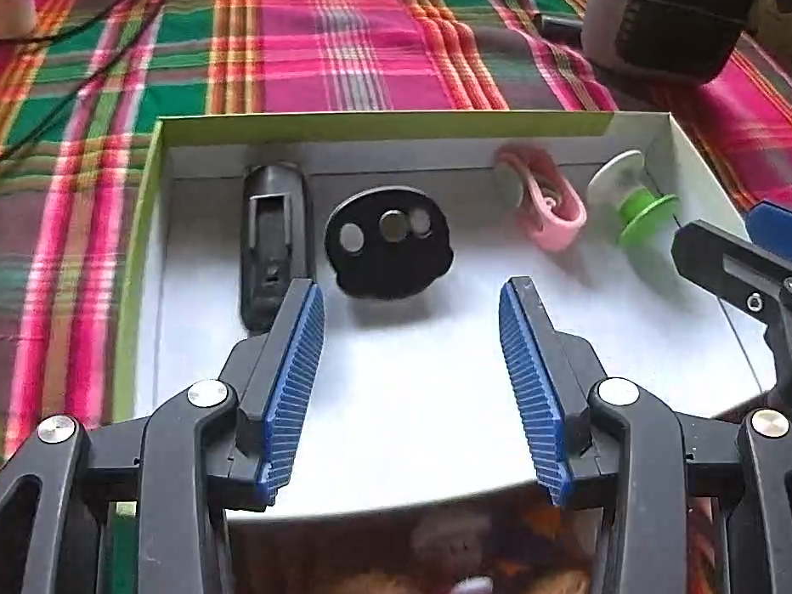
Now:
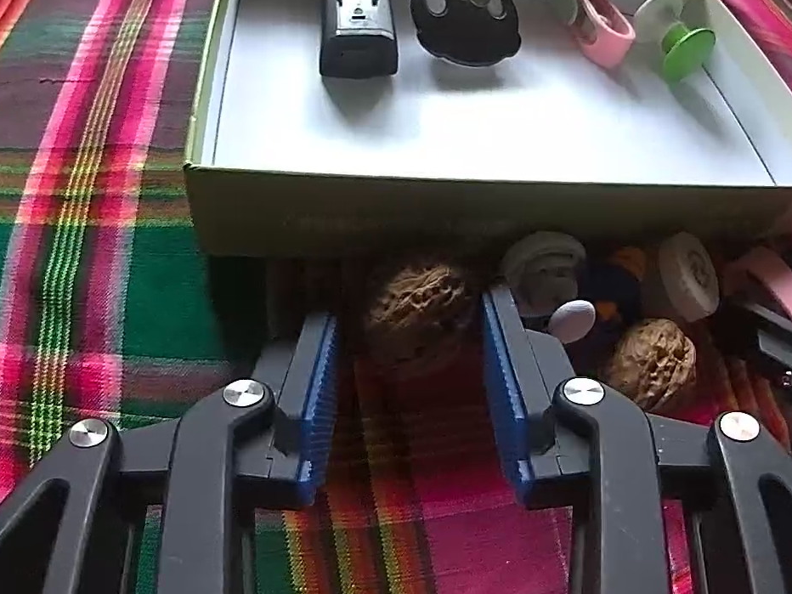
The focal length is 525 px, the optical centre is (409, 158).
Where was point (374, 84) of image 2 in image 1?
hidden
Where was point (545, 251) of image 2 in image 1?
[449, 533]
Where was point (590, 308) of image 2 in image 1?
[487, 584]
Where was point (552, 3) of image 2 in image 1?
[498, 178]
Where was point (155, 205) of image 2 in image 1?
hidden
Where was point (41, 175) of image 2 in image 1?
[16, 441]
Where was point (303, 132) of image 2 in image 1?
hidden
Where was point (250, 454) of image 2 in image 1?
on the gripper
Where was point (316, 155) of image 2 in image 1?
hidden
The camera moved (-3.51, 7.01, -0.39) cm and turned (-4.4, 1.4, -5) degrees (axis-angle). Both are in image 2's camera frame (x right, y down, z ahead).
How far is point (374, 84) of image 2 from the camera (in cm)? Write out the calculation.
Same point in image 1: hidden, so can't triangulate
Depth ≈ 18.0 cm
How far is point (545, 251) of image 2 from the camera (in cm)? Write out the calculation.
Same point in image 1: (449, 533)
Lens distortion: too large to triangulate
Depth ≈ 12.8 cm
